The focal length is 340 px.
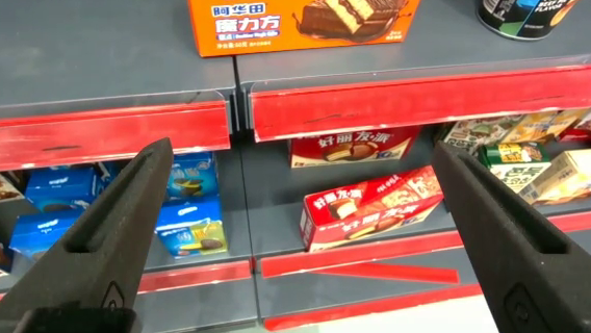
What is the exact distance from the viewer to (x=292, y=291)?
0.931m

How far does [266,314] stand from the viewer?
2.950 ft

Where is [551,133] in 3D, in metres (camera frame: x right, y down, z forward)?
(0.546, -0.070, 0.739)

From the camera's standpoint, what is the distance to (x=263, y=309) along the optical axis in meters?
0.905

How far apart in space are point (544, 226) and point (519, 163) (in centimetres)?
57.0

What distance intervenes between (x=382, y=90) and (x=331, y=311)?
2.602 ft

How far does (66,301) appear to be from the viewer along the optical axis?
6.2 cm

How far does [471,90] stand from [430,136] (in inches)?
19.46

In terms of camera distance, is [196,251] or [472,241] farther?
[196,251]

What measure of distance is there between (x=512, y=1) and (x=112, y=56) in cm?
34.8

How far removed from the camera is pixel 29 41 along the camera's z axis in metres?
0.277

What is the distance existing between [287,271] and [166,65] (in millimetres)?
463

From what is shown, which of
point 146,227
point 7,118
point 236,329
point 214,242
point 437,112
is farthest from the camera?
point 236,329

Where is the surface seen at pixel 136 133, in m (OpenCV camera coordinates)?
(-0.133, -0.027, 0.274)

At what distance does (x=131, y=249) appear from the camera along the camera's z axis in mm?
85

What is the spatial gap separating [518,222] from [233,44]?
0.256 meters

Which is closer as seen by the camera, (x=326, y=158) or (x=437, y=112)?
(x=437, y=112)

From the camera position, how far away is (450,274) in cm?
99.6

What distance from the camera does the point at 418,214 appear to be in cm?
62.7

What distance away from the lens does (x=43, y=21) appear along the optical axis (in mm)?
291

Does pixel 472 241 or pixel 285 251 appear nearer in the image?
pixel 472 241

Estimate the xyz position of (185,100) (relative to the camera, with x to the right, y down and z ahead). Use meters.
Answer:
(-0.092, -0.055, 0.274)

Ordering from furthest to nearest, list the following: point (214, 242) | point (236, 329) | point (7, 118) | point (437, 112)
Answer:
point (236, 329)
point (214, 242)
point (437, 112)
point (7, 118)
